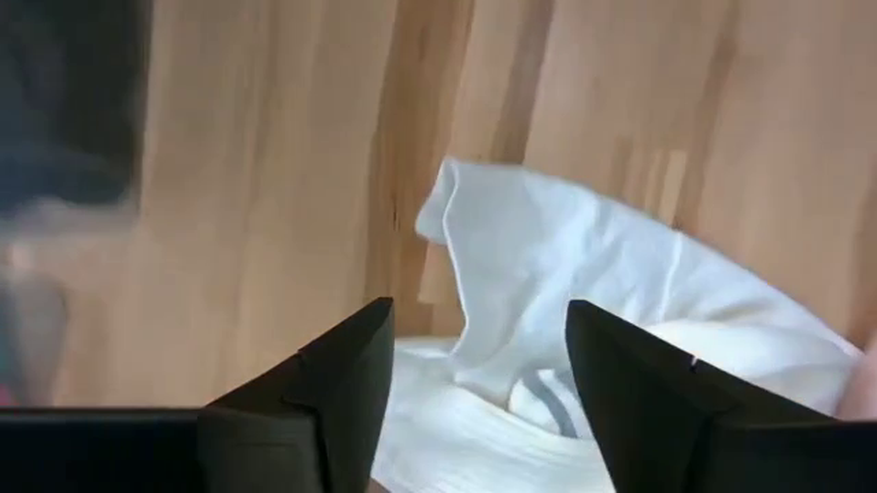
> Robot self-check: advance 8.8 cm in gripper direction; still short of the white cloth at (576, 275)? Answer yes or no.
yes
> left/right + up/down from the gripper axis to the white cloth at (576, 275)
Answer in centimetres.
6.5 to the right and 4.4 down
